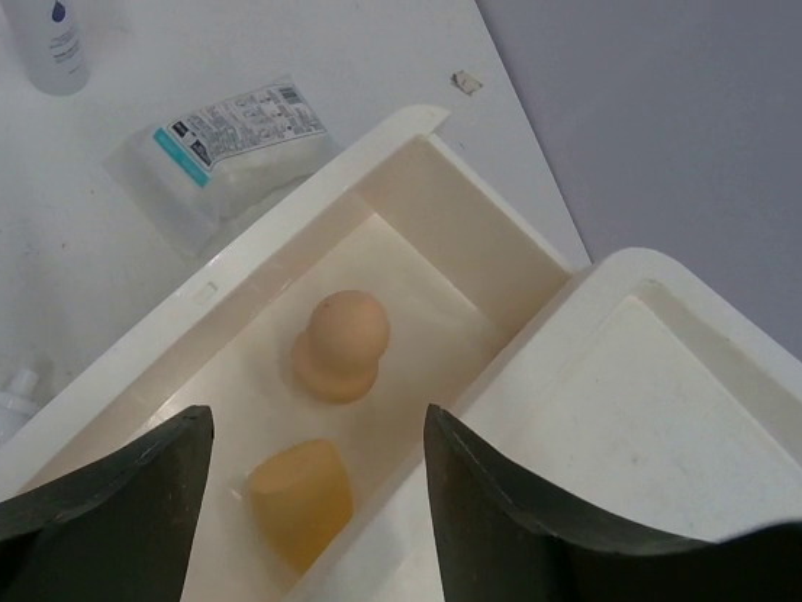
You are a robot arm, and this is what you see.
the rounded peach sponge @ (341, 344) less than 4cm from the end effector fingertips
no
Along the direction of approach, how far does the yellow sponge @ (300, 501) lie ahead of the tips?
0.013m
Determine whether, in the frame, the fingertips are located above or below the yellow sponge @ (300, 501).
above
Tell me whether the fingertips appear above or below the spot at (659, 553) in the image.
above
